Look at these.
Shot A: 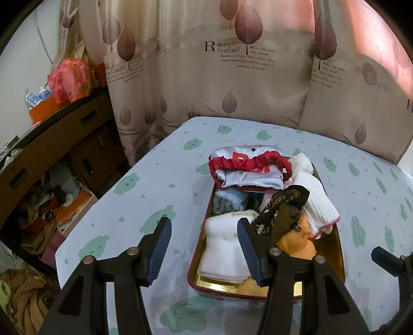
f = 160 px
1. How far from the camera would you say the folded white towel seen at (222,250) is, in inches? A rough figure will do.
Around 6 inches.
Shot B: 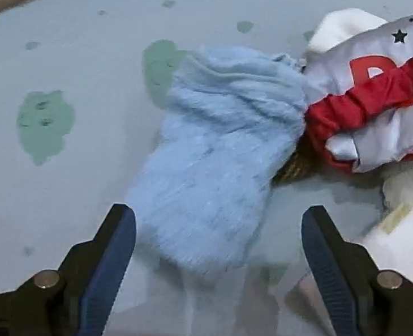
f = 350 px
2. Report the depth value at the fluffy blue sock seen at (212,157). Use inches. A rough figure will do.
Around 6 inches.
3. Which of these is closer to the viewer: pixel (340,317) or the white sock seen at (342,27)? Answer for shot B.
Pixel (340,317).
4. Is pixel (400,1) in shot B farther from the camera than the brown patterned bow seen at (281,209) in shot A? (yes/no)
Yes.
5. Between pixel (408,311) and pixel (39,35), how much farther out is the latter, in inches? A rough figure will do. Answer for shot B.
Around 8 inches.
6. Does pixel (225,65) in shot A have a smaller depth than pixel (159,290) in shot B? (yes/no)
No.
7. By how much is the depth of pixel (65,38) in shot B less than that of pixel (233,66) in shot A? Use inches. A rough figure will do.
5 inches.
